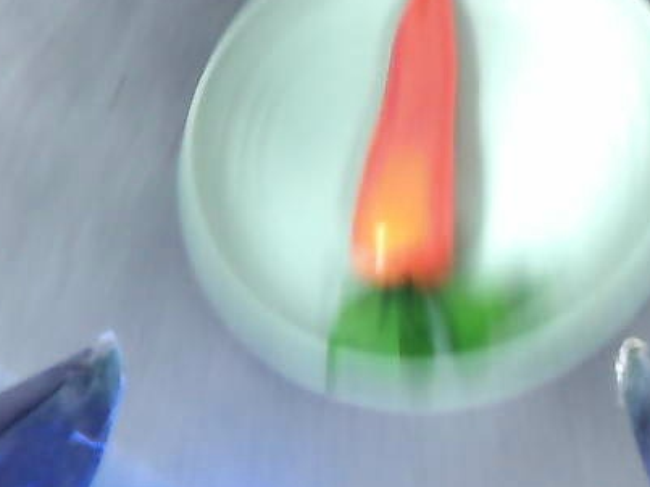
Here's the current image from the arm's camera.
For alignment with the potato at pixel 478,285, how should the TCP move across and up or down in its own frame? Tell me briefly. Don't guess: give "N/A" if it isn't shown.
N/A
